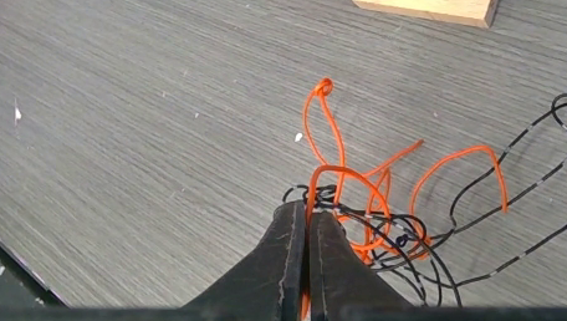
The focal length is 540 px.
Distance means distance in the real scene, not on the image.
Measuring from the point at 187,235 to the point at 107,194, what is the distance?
0.082 meters

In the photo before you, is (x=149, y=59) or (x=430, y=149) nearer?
(x=430, y=149)

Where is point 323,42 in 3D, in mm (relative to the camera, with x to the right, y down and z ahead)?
(24, -69, 314)

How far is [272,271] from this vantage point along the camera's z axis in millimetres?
96

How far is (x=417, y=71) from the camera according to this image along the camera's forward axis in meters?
0.282

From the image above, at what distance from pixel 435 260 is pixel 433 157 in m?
0.052

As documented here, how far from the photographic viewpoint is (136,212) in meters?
0.380

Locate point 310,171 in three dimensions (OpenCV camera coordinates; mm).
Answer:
(16, 6, 310)

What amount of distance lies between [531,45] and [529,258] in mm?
102

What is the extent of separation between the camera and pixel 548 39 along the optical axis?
0.248 meters

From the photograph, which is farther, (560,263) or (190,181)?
(190,181)

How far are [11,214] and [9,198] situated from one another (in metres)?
0.014

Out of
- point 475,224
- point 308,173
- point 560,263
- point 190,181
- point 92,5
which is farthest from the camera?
point 92,5

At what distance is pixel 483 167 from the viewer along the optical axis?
0.849 ft

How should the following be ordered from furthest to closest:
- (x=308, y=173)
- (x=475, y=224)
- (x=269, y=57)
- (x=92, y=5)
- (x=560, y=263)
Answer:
(x=92, y=5)
(x=269, y=57)
(x=308, y=173)
(x=475, y=224)
(x=560, y=263)

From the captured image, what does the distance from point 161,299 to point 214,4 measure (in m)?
0.199

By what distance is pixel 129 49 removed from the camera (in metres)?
0.402

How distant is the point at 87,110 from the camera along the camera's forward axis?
1.374 feet

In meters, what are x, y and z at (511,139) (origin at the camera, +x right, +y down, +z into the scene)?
(0.110, -0.010, 0.253)

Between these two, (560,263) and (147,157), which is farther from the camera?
(147,157)

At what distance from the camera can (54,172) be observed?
43.2 cm

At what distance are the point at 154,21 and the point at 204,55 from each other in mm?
57

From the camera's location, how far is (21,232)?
17.57 inches
